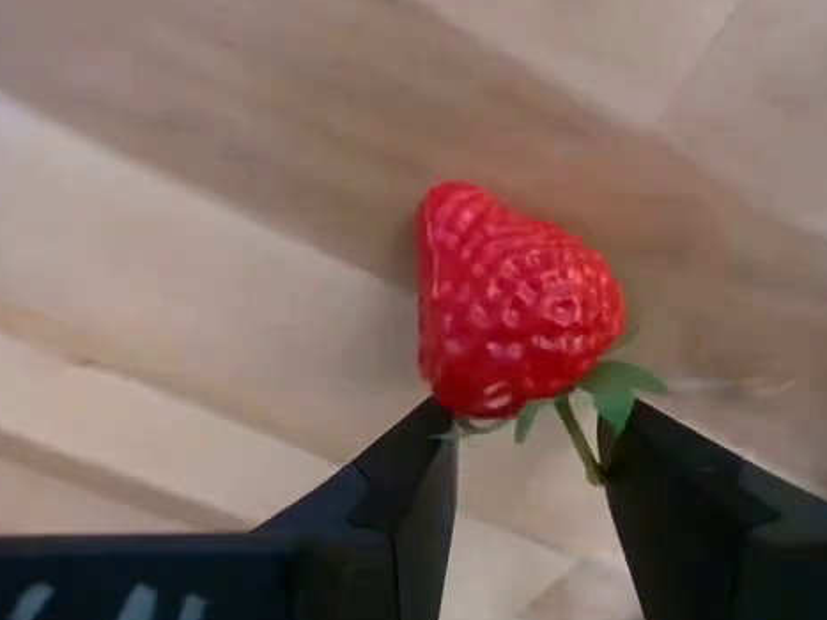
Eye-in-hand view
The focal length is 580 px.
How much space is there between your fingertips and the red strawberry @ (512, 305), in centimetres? 3.4cm
